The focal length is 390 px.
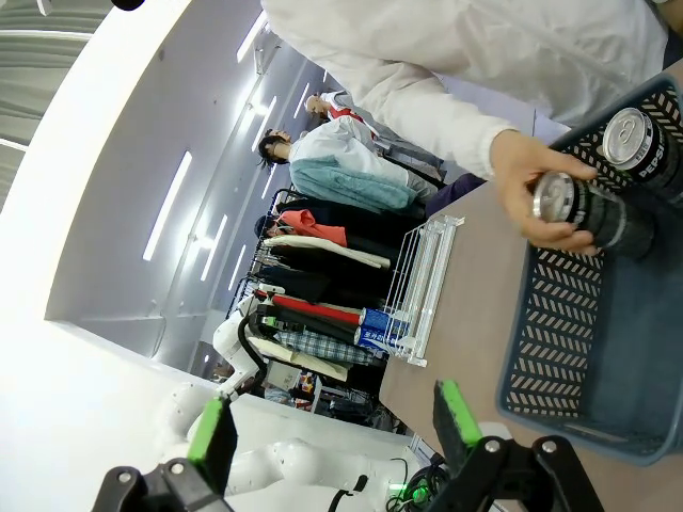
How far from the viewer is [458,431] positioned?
109mm

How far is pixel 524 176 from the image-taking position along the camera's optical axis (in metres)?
0.342

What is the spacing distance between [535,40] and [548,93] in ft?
0.337

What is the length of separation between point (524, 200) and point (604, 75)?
0.275m

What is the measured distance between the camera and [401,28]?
438mm

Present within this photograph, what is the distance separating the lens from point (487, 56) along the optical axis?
43.9 cm

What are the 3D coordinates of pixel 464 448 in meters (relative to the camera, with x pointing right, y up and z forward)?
(0.038, -0.053, 0.101)

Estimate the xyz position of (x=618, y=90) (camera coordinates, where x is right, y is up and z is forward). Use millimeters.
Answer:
(399, 251, 404)

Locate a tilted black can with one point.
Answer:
(608, 222)

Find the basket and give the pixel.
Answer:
(555, 320)

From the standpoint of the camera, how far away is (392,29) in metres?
0.444

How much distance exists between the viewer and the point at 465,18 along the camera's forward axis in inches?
15.73

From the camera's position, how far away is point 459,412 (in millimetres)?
118

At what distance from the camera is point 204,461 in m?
0.100
